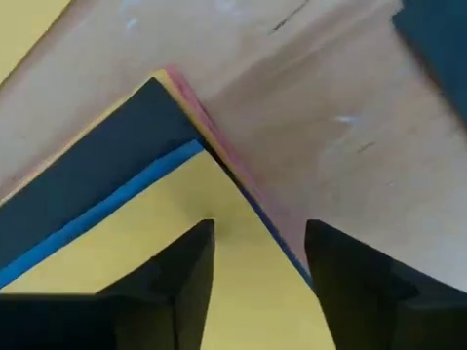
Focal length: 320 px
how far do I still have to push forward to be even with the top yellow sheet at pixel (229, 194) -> Moving straight along its axis, the tool tip reaches the level of the top yellow sheet at pixel (229, 194) after 0.8 cm.
